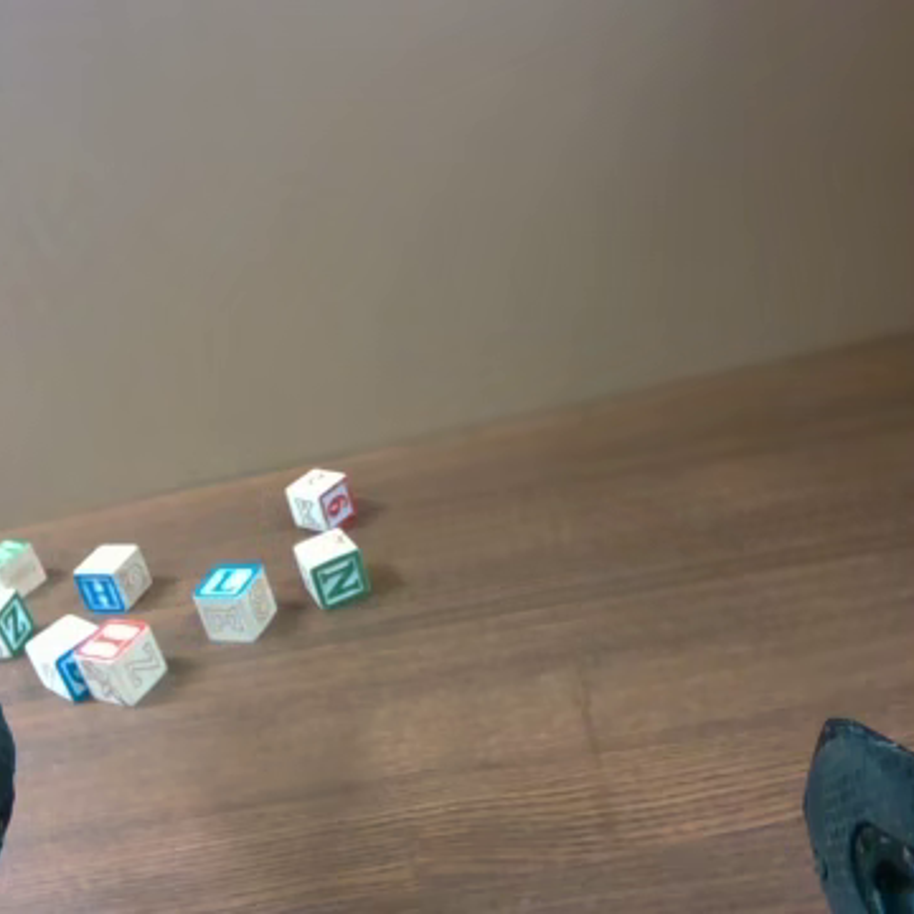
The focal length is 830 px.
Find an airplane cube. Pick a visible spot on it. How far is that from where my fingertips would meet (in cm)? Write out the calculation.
Where the fingertips would meet: pixel (409, 757), depth ≈ 9.5 cm
Airplane cube: pixel (110, 575), depth ≈ 48.8 cm
Forward = object depth − fingertip depth = 48.8 − 9.5 = 39.3 cm
Right of the fingertips ≈ -17.8 cm
Down from the fingertips ≈ 3.6 cm
Straight-line distance = √(forward² + right² + down²) = √(39.3² + (-17.8)² + 3.6²) = 43.3 cm
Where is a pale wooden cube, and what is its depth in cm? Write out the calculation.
Position in the image: (123, 661)
Opposite edges: (102, 624), (139, 699)
Size in the image = √((139 − 102)² + (699 − 624)²) = 84 px
Actual size ≈ 4.4 cm
Distance from the camera = focal length × actual size ÷ size in the image = 830 × 4.4 ÷ 84 = 43.5 cm
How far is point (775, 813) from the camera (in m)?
0.286
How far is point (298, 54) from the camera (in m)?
0.533
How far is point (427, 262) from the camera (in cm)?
59.3
